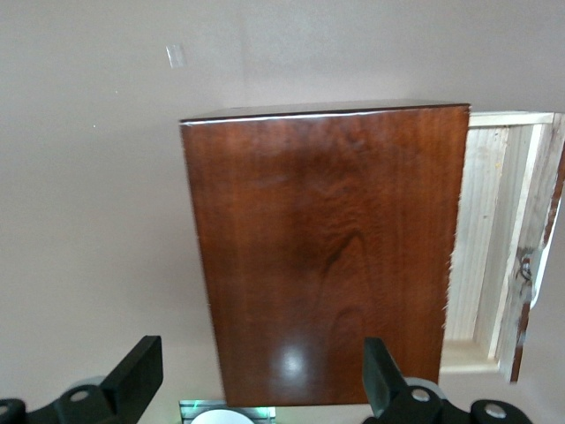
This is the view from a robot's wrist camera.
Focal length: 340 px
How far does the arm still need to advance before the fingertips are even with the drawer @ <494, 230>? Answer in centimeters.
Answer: about 26 cm
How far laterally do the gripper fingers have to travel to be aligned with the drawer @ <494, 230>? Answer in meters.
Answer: 0.27 m right
